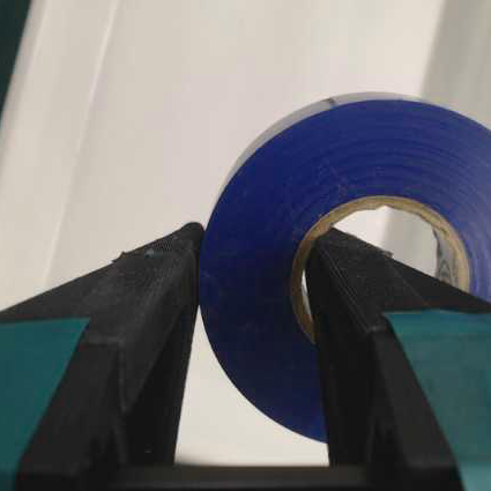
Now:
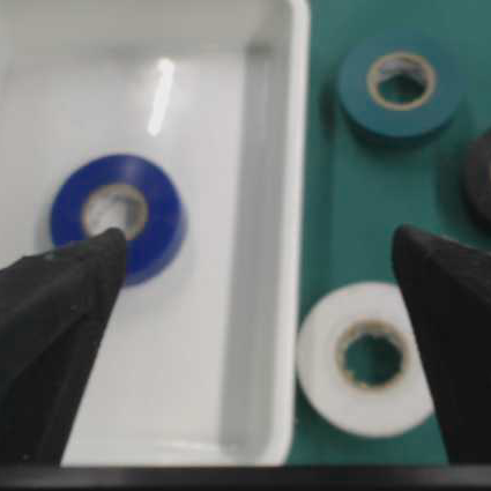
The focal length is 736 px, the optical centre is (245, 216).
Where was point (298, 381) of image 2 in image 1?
hidden
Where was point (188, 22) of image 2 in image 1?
out of view
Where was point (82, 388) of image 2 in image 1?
on the gripper
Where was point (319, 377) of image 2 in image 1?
hidden
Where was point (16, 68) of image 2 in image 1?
out of view
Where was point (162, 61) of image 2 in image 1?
out of view
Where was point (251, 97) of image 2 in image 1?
[453, 12]
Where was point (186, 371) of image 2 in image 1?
hidden
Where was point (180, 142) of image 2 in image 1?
[357, 52]
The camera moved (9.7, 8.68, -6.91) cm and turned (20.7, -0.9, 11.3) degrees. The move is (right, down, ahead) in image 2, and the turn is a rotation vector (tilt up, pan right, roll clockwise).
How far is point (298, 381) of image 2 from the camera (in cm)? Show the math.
Match in image 1: hidden, so can't triangulate
Depth by eye ≈ 38.0 cm
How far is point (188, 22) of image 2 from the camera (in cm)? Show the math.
Match in image 1: out of view, so can't triangulate
Depth by eye ≈ 45.2 cm
